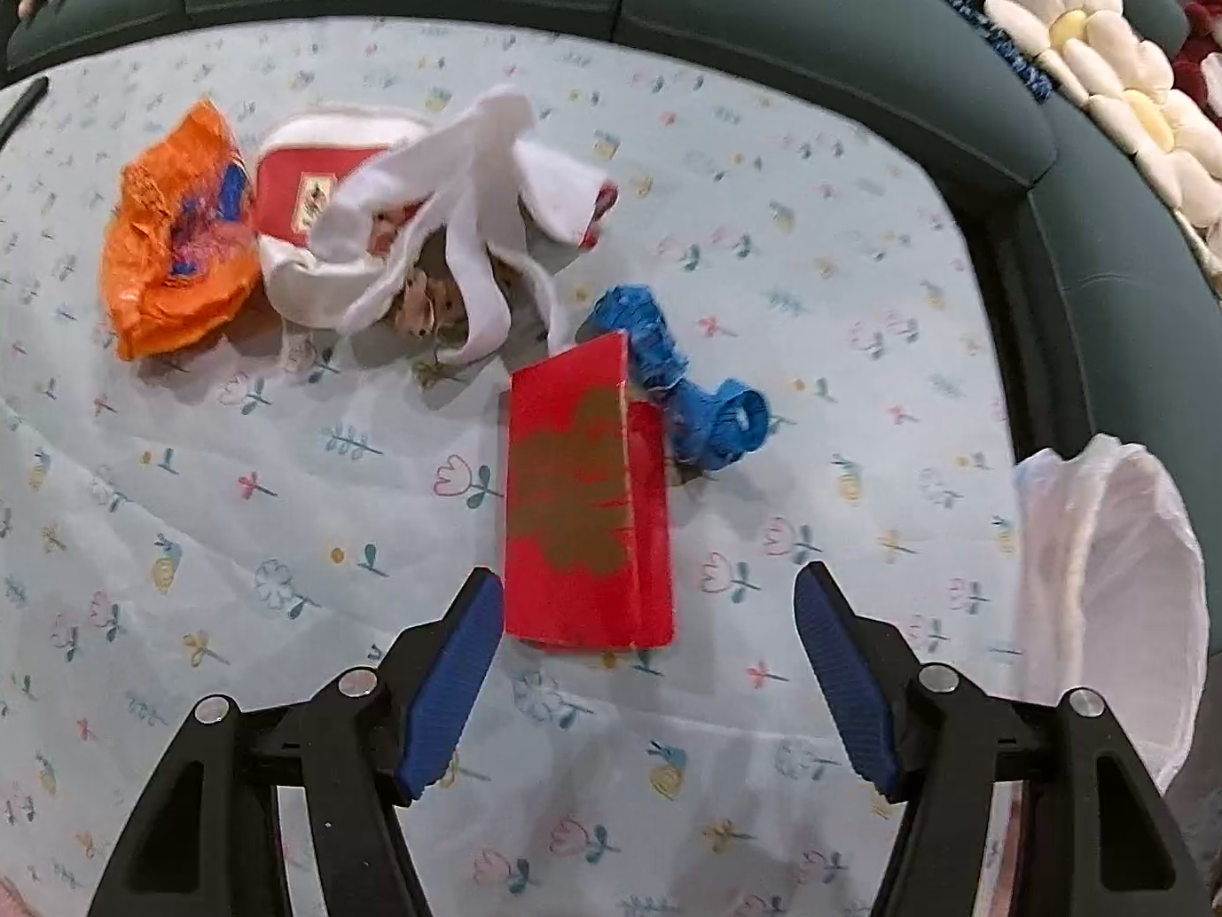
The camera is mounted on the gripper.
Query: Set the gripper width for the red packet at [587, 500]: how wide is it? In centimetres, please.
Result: Approximately 5.4 centimetres.
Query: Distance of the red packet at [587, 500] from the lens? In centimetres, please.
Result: The red packet at [587, 500] sits about 15.5 centimetres away.
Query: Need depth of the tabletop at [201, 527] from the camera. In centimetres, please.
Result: Its depth is about 14.7 centimetres.
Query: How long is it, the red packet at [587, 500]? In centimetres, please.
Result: It's about 9.3 centimetres long.
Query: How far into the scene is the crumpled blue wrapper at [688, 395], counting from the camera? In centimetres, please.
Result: The crumpled blue wrapper at [688, 395] sits about 18.6 centimetres away.
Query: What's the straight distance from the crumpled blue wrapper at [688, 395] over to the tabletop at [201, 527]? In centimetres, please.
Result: That's roughly 18.6 centimetres.
